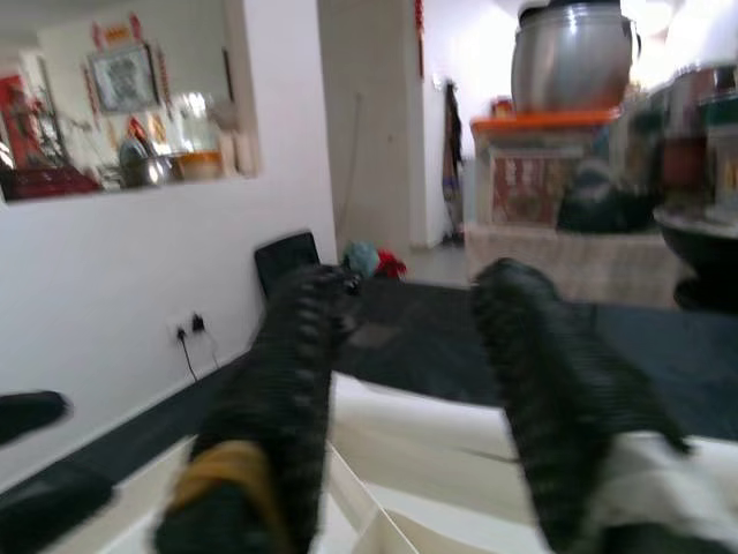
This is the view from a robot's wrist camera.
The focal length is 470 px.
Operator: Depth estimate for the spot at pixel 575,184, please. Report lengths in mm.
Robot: Approximately 1047 millimeters.
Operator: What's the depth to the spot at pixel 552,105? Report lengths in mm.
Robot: Approximately 1087 millimeters.
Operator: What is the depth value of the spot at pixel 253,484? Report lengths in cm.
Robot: Approximately 6.7 centimeters.
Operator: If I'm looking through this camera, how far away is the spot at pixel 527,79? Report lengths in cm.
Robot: Approximately 111.4 centimeters.
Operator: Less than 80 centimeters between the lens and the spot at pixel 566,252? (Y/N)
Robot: N.
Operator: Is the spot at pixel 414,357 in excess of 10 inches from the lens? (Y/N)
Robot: Y.
